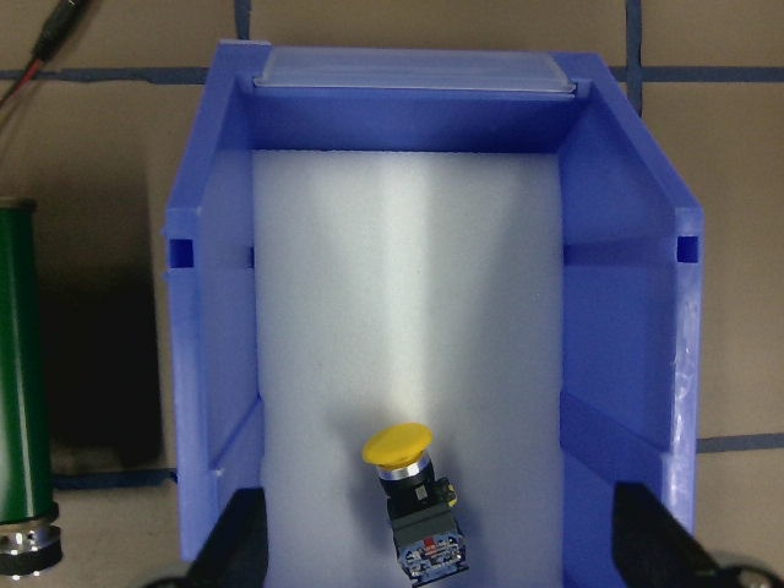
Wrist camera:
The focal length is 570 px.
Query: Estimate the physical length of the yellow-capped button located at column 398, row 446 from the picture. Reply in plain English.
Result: End to end, the yellow-capped button located at column 398, row 446 spans about 3.8cm.
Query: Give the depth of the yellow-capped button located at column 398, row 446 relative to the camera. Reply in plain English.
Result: The range from the camera to the yellow-capped button located at column 398, row 446 is 30.0cm.
